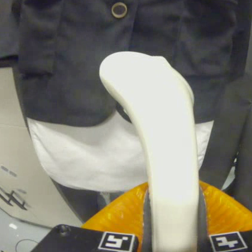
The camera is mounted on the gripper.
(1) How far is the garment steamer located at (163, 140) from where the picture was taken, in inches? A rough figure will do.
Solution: Approximately 5 inches.
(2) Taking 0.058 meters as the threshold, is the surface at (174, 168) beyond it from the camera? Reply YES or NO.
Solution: YES.
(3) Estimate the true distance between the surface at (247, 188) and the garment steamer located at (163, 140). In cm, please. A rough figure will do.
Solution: Approximately 104 centimeters.
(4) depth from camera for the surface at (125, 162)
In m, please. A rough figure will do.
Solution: Approximately 0.36 meters.
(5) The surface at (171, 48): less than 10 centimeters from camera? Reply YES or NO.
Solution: NO.
